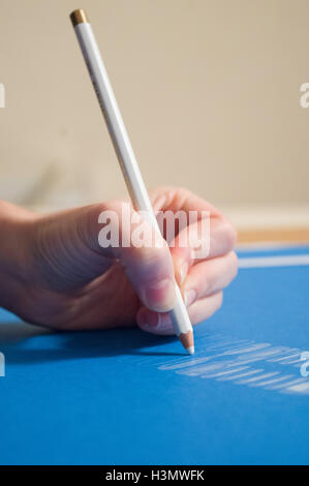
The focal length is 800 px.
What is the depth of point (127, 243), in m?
0.351
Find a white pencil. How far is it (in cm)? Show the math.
Pixel: (126, 155)
Edge pixels: (76, 12), (191, 354)
Size in the image = √((191 - 76)² + (354 - 12)²) = 361 px
True size ≈ 16.8 cm
Distance = focal length × true size / size in the image = 800 × 16.8 / 361 = 37.2 cm
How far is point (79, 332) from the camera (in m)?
0.420
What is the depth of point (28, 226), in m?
0.399
